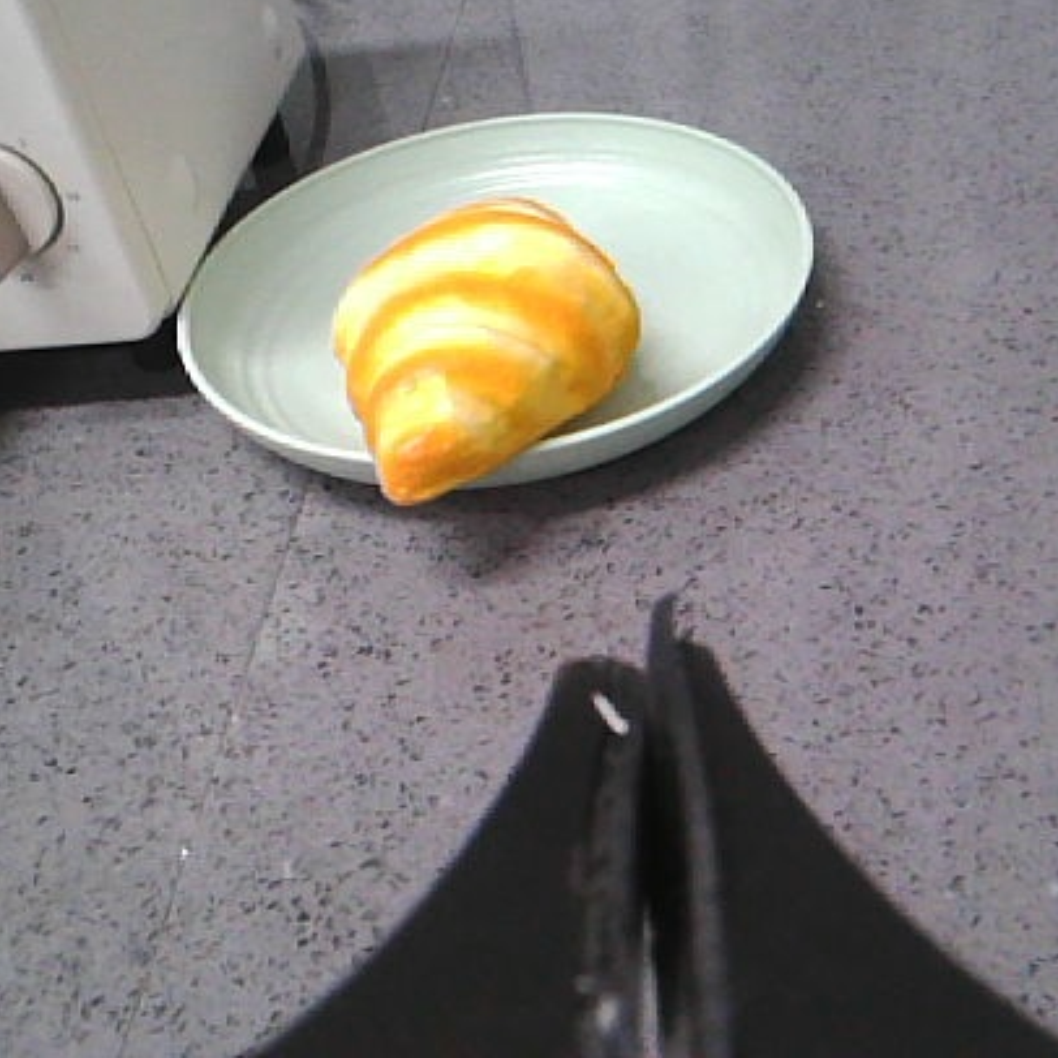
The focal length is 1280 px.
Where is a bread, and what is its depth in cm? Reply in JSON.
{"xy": [493, 327], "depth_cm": 31.5}
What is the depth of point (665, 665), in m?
0.110
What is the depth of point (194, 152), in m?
0.414
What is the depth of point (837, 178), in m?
0.473
